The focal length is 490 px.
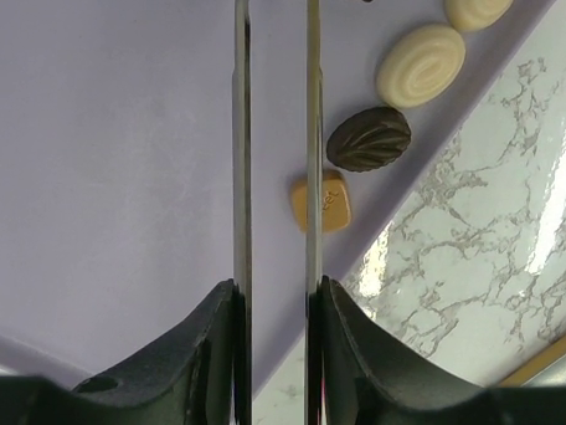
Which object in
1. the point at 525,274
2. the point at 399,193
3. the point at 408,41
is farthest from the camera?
the point at 525,274

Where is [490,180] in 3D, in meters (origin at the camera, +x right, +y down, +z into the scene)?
(0.098, -0.015, 0.229)

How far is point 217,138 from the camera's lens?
212 mm

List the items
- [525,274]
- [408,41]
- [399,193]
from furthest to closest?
1. [525,274]
2. [399,193]
3. [408,41]

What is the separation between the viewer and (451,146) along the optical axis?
0.728ft

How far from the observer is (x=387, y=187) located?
0.223 m

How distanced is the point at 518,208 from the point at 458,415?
0.721ft

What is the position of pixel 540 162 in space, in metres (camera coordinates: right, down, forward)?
(0.120, -0.023, 0.226)

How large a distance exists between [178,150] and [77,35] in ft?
0.195

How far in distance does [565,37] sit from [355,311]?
169 millimetres

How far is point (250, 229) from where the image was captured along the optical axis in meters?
0.229

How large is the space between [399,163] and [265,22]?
0.083 meters

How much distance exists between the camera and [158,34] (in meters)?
0.195

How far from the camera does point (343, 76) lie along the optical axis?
0.669 feet

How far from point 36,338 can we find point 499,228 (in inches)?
9.47

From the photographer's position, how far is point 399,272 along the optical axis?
245 mm

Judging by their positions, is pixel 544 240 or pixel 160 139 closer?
pixel 160 139

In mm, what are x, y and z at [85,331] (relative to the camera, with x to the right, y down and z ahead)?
(-102, 61, 247)

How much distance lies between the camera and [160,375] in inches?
3.06

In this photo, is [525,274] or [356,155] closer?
[356,155]

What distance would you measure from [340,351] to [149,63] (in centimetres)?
15.1

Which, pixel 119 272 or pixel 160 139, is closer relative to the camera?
pixel 160 139

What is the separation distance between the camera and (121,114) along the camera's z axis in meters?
0.207
